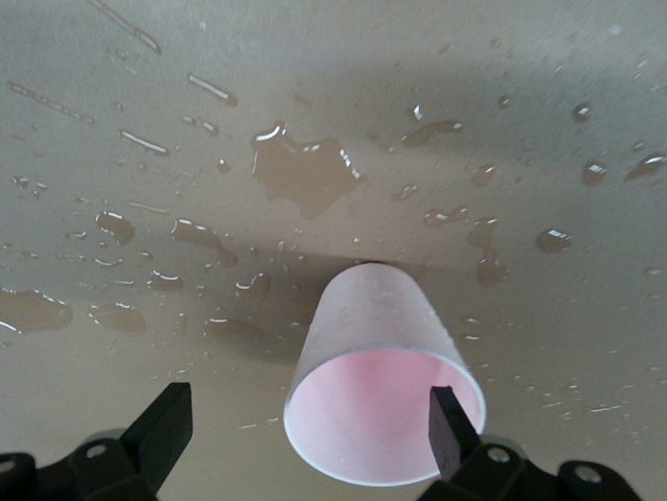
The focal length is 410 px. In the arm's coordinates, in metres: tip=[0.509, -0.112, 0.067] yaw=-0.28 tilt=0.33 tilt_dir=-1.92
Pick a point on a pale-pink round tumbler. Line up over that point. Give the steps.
Pale-pink round tumbler: pixel (378, 347)
Spot straight below the gripper: (313, 390)
Error right in the image ≈ 0.026 m
Error up in the image ≈ 0.038 m
Image right, in the arm's axes = (cos(yaw), sin(yaw)) = (cos(-0.28), sin(-0.28)) = (0.961, -0.276)
Image up, in the arm's axes = (-sin(yaw), cos(yaw)) = (0.276, 0.961)
Move = error right × image right + error up × image up = 0.026 × (0.961, -0.276) + 0.038 × (0.276, 0.961) = (0.035, 0.029) m
Goal = tip + move = (0.509, -0.112) + (0.035, 0.029) = (0.544, -0.083) m
Distance to move = √(0.035² + 0.029²) = 0.045 m
Already lined up (within 0.02 m)? 0.045 ≥ 0.02, so no
